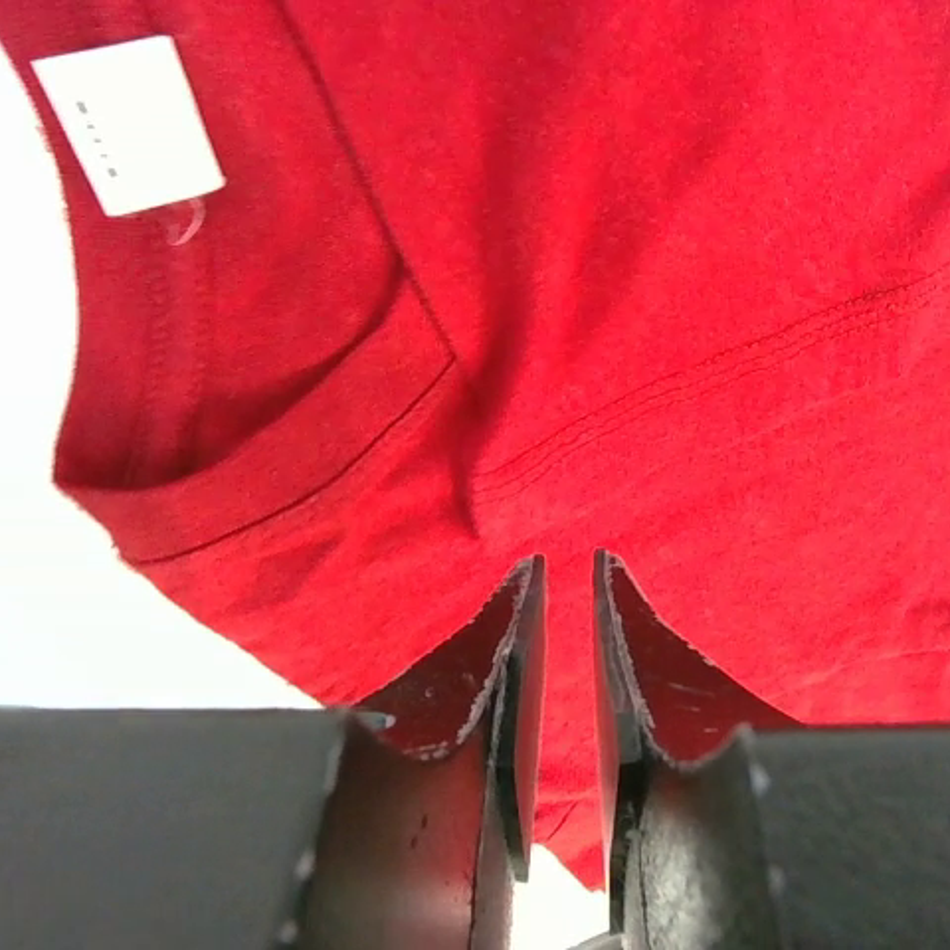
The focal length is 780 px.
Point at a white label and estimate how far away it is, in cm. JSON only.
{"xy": [123, 107], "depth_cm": 13.6}
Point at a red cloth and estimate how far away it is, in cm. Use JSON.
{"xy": [762, 297], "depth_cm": 20.1}
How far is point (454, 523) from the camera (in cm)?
20.0
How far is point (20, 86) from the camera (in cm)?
13.4
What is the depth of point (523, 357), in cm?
18.2
